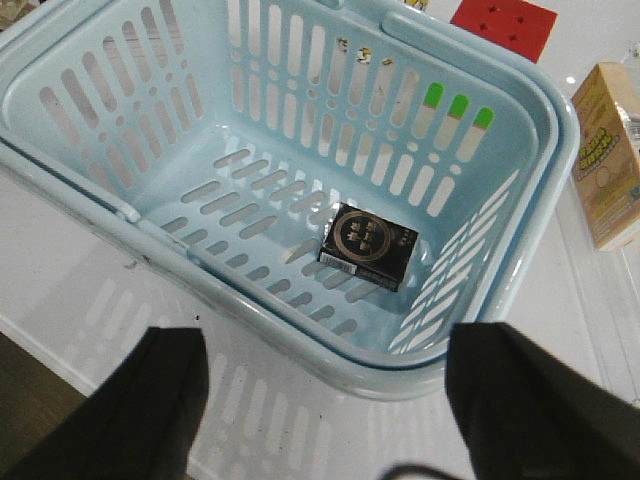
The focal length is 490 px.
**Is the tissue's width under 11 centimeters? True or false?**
true

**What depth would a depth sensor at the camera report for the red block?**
Around 46.6 centimeters.

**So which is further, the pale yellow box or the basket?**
The more distant is the pale yellow box.

